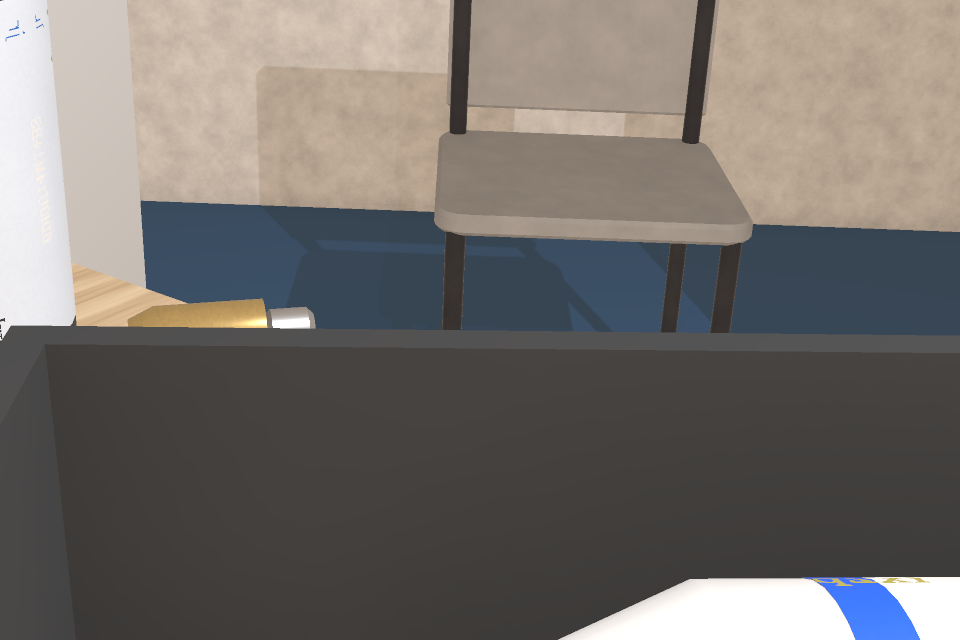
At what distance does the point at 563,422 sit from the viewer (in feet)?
0.695

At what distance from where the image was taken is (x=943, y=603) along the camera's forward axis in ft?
0.582

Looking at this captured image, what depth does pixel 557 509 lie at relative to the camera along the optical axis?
219mm

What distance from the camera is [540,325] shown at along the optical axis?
2.529m

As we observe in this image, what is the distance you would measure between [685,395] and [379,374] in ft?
0.165

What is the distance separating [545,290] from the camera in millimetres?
2691

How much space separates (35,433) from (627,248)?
9.108 feet

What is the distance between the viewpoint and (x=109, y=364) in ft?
0.662

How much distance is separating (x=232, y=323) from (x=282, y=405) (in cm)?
15.3

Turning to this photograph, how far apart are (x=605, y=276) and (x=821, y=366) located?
8.451 ft

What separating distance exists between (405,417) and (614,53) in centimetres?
189.8

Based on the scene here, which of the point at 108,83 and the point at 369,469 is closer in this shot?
the point at 369,469

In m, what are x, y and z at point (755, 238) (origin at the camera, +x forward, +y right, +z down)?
(3.033, 0.648, -0.192)

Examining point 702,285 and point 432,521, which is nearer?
point 432,521

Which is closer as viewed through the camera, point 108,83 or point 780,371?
point 780,371

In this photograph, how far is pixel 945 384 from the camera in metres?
0.214

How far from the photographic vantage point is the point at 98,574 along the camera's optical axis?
0.218 meters

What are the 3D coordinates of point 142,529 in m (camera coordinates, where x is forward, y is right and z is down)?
(0.215, -0.056, 0.035)

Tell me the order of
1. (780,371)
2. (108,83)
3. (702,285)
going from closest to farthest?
(780,371), (108,83), (702,285)

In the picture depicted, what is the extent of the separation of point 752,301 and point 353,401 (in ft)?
8.360

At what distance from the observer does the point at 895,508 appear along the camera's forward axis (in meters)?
0.223

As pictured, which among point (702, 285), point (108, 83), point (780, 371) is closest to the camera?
point (780, 371)

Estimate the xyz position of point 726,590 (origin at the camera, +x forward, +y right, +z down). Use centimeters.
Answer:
(18.0, 3.4, 3.8)
